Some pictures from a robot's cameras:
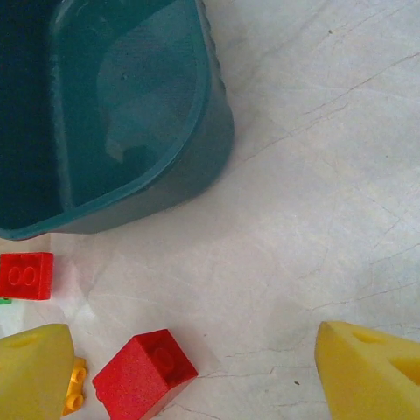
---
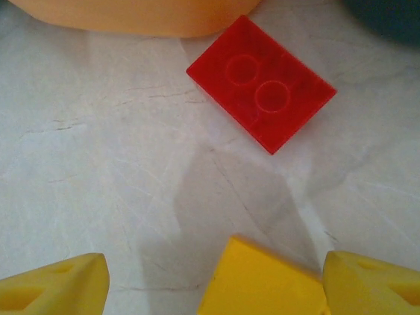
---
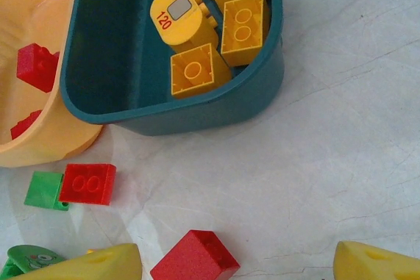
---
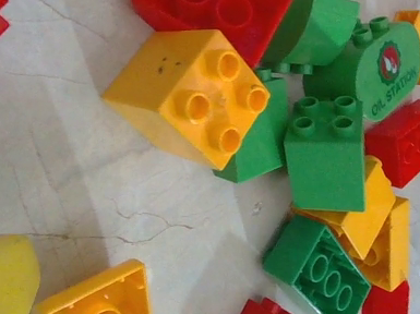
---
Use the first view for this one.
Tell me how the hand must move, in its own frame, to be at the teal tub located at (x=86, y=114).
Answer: I'd say 8.0 cm to the left, 2.3 cm up and 20.1 cm forward.
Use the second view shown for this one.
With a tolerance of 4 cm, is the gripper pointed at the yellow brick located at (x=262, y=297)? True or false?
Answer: True.
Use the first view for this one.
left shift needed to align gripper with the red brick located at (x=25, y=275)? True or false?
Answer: True.
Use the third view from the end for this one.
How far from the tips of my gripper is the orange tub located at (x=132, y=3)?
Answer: roughly 9.8 cm
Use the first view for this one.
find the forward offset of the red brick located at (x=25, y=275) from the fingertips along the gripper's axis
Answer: About 12.5 cm along the axis.
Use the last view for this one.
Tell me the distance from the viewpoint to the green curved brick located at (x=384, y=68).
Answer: The depth is 20.5 cm.
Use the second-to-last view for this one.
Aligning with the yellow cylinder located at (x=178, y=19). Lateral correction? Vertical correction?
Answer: Move the gripper 4.5 cm to the left and 6.4 cm up.
